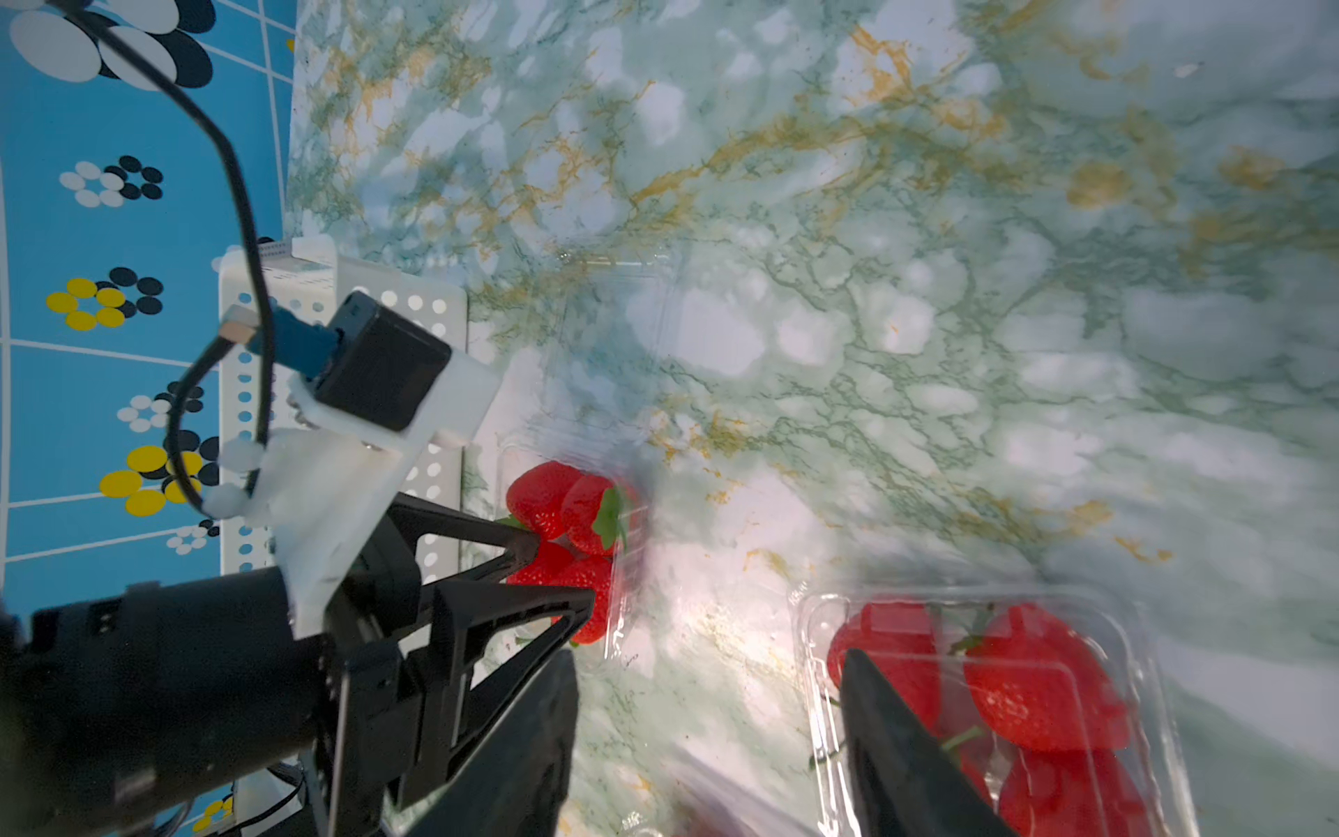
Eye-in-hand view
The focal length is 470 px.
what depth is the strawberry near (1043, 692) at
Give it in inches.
Maybe 5.4 in.
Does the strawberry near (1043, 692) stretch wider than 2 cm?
Yes.
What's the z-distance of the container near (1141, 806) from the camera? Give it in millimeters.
135 mm or so.
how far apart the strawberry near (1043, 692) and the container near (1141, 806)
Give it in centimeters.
Somewhere around 4.0 cm.
